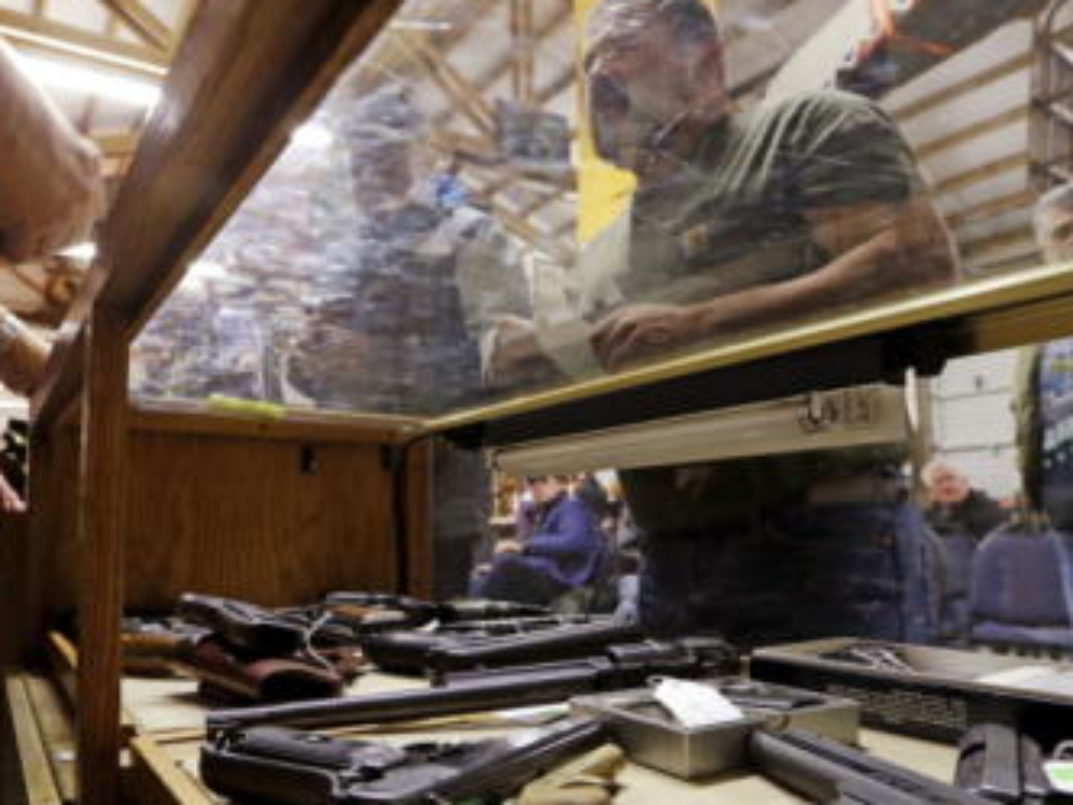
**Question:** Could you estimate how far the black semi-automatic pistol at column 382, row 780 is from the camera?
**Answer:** 43.8cm

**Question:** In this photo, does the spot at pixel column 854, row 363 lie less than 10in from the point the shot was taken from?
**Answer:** No

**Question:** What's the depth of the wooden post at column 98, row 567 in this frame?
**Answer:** 57.0cm

